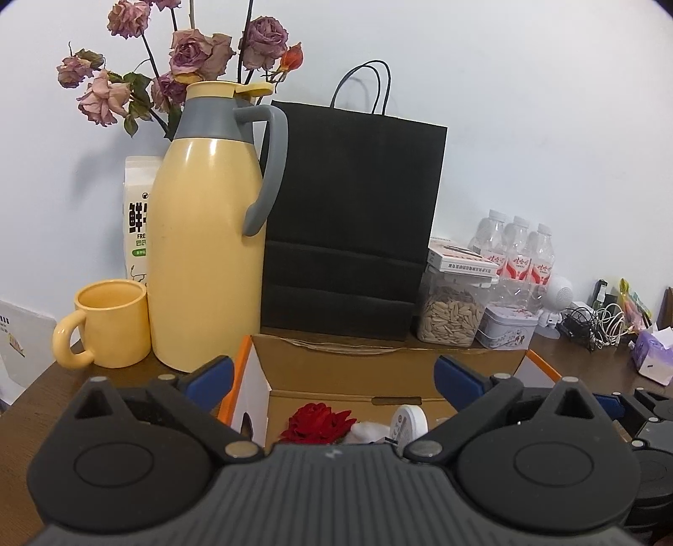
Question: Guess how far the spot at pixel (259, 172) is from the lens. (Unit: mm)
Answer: approximately 306 mm

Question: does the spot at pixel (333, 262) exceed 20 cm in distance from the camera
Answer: yep

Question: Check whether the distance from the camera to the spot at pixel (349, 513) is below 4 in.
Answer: yep

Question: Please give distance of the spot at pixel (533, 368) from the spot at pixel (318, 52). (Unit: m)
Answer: approximately 0.575 m

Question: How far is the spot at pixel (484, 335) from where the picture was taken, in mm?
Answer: approximately 479 mm

